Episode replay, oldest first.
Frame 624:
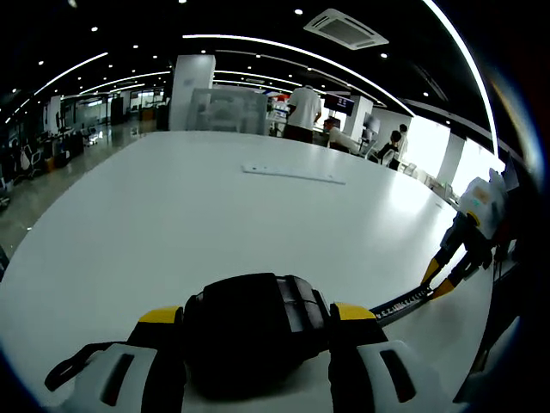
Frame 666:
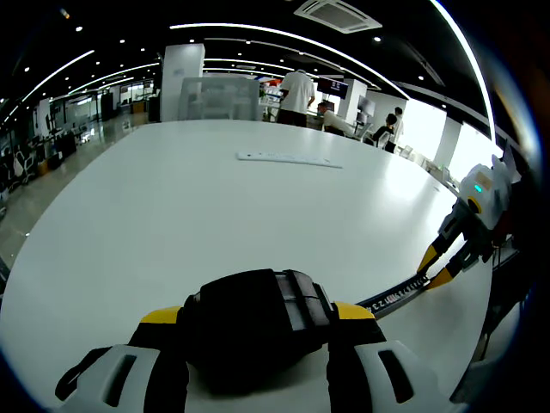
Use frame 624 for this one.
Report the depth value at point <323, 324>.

It's about 7.2 centimeters away.

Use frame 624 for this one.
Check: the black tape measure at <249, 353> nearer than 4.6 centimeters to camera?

No.

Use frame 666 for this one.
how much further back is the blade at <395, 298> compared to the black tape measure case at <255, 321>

by 8.9 centimeters

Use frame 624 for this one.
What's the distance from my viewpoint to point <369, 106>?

469.0 centimeters or so.

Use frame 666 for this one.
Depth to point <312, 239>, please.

I'd estimate 21.9 centimeters.

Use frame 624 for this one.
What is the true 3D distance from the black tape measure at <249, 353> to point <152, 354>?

I'd say 4.1 centimeters.

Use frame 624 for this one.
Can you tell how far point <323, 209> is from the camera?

Its depth is about 32.0 centimeters.

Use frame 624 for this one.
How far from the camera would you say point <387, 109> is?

It's 462.9 centimeters away.

